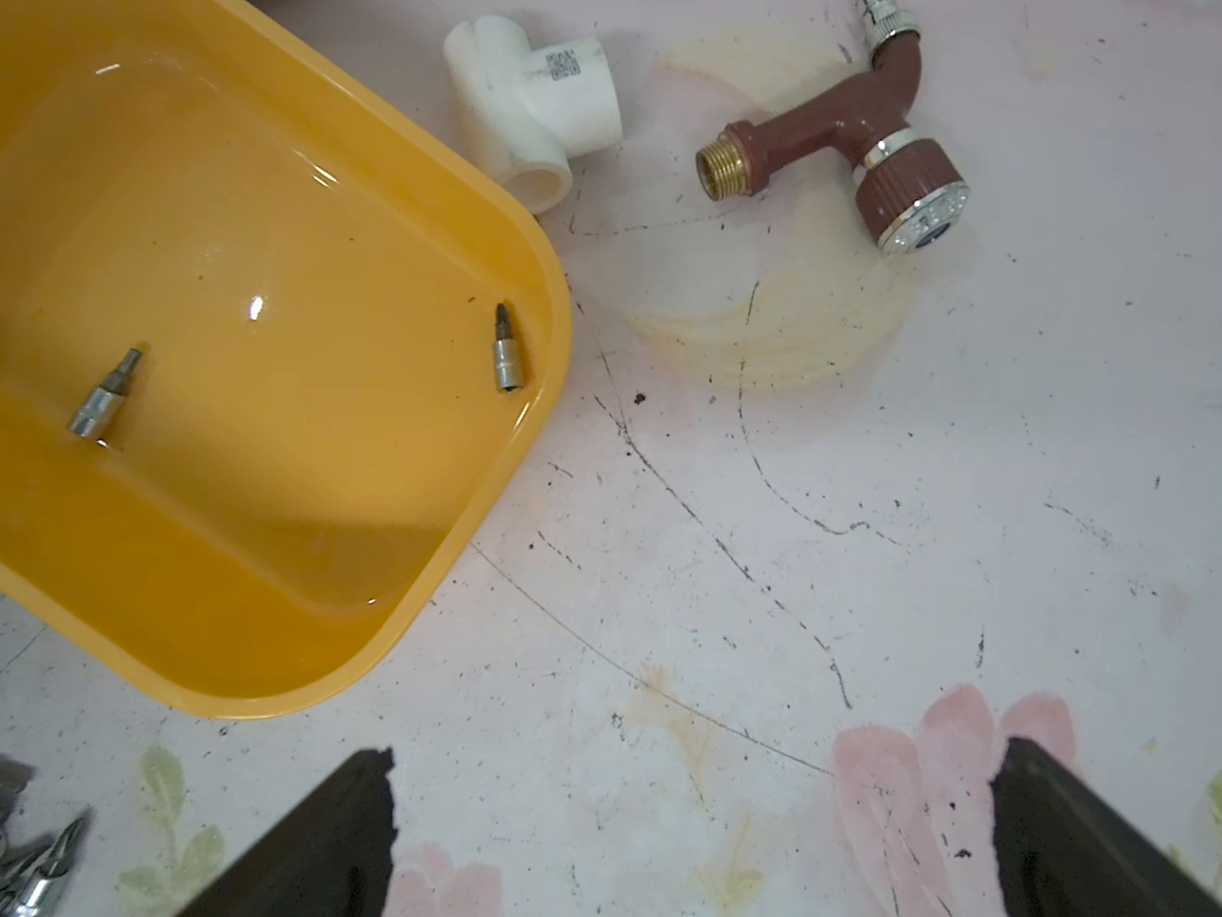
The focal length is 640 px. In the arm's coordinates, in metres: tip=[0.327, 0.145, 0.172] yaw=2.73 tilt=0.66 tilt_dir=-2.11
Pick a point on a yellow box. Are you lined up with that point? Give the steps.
Yellow box: pixel (83, 170)
Where the gripper would land if lowered straight down: (651, 633)
Error right in the picture ≈ -0.224 m
Error up in the picture ≈ 0.163 m
Picture right, in the arm's axes = (cos(yaw), sin(yaw)) = (cos(2.73), sin(2.73)) = (-0.916, 0.400)
Picture up, in the arm's axes = (-sin(yaw), cos(yaw)) = (-0.400, -0.916)
Move = error right × picture right + error up × picture up = -0.224 × (-0.916, 0.400) + 0.163 × (-0.400, -0.916) = (0.140, -0.239) m
Goal = tip + move = (0.327, 0.145) + (0.140, -0.239) = (0.467, -0.094) m
Length of the move = √(0.140² + (-0.239)²) = 0.277 m
Lined up (within 0.02 m)? 0.277 ≥ 0.02, so no
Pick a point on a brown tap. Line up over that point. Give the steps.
Brown tap: pixel (915, 190)
Where the gripper would land if lowered straight down: (651, 633)
Error right in the picture ≈ 0.094 m
Error up in the picture ≈ 0.155 m
Picture right, in the arm's axes = (cos(yaw), sin(yaw)) = (cos(2.73), sin(2.73)) = (-0.916, 0.400)
Picture up, in the arm's axes = (-sin(yaw), cos(yaw)) = (-0.400, -0.916)
Move = error right × picture right + error up × picture up = 0.094 × (-0.916, 0.400) + 0.155 × (-0.400, -0.916) = (-0.148, -0.104) m
Goal = tip + move = (0.327, 0.145) + (-0.148, -0.104) = (0.179, 0.041) m
Length of the move = √((-0.148)² + (-0.104)²) = 0.181 m
Already lined up (within 0.02 m)? 0.181 ≥ 0.02, so no
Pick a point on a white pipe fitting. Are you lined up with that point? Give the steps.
White pipe fitting: pixel (540, 107)
Where the gripper would land if lowered straight down: (651, 633)
Error right in the picture ≈ -0.046 m
Error up in the picture ≈ 0.178 m
Picture right, in the arm's axes = (cos(yaw), sin(yaw)) = (cos(2.73), sin(2.73)) = (-0.916, 0.400)
Picture up, in the arm's axes = (-sin(yaw), cos(yaw)) = (-0.400, -0.916)
Move = error right × picture right + error up × picture up = -0.046 × (-0.916, 0.400) + 0.178 × (-0.400, -0.916) = (-0.029, -0.181) m
Goal = tip + move = (0.327, 0.145) + (-0.029, -0.181) = (0.298, -0.036) m
Length of the move = √((-0.029)² + (-0.181)²) = 0.183 m
Lined up (within 0.02 m)? 0.183 ≥ 0.02, so no
